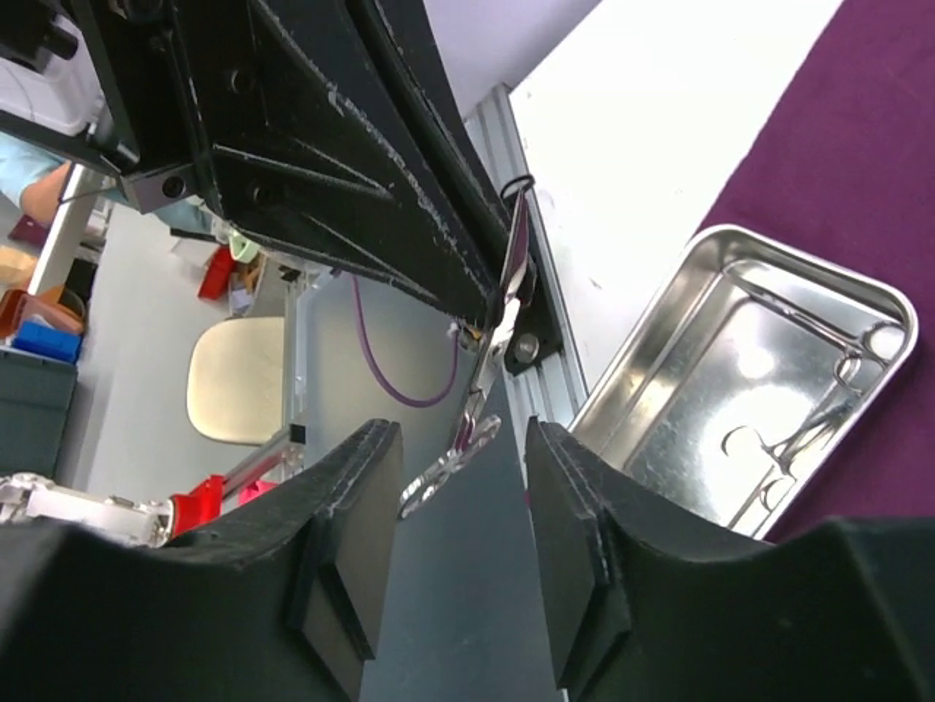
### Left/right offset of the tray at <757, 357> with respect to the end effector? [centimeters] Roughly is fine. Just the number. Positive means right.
21

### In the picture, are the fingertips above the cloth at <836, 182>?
no

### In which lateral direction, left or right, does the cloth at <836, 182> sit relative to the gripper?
right

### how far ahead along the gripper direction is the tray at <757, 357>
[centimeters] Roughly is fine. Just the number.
17

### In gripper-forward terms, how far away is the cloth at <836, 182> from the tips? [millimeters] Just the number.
255

